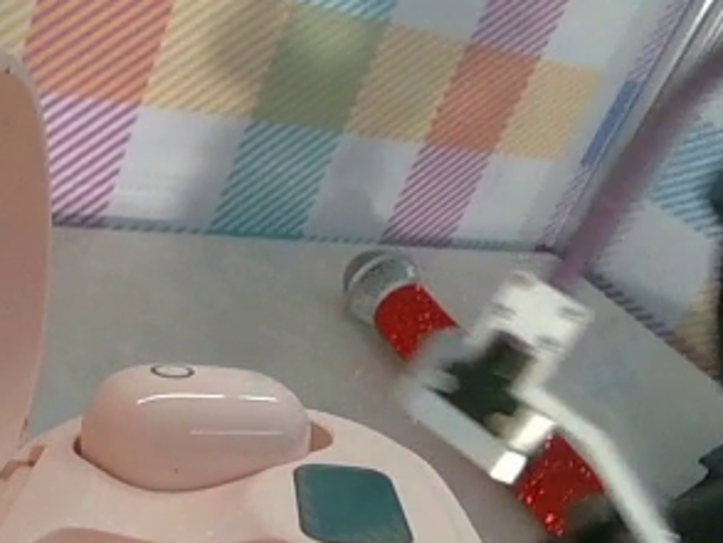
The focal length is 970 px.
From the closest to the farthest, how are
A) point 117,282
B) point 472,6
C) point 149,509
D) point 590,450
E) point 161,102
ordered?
point 149,509
point 590,450
point 117,282
point 161,102
point 472,6

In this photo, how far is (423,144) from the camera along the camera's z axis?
2.604 feet

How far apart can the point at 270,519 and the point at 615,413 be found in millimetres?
653

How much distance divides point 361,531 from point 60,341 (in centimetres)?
44.2

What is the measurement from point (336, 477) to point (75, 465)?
0.073ft

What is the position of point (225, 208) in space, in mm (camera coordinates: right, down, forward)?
(-100, -46, 700)

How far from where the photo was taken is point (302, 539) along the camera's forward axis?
2.78 inches

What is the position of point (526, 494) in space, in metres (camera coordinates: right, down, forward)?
(0.085, 0.118, 0.533)

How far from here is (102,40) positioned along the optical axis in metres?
0.56

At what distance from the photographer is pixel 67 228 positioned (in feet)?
1.95

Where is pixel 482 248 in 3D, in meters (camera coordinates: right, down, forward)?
(0.108, -0.022, 0.924)

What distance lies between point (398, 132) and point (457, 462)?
30.6 cm

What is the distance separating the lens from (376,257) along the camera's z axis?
63.8 centimetres

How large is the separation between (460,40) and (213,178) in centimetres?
22.3

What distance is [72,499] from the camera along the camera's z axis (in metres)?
0.07

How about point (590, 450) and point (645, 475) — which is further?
point (645, 475)

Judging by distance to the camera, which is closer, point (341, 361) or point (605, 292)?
point (341, 361)

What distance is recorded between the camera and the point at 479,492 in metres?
0.54

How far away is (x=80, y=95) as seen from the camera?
1.889ft

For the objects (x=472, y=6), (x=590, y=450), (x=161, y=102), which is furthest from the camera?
(x=472, y=6)

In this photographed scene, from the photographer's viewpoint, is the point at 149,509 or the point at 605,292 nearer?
the point at 149,509

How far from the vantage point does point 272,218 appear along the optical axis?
73.4 centimetres
